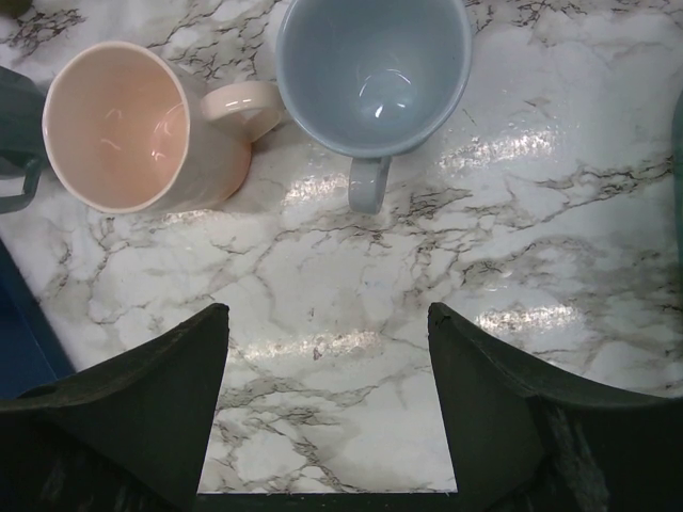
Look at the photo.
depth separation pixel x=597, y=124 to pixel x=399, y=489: 5cm
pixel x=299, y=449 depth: 31cm
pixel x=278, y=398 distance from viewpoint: 31cm
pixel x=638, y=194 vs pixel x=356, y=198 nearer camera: pixel x=356, y=198
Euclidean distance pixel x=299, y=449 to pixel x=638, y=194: 29cm
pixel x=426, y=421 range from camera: 29cm
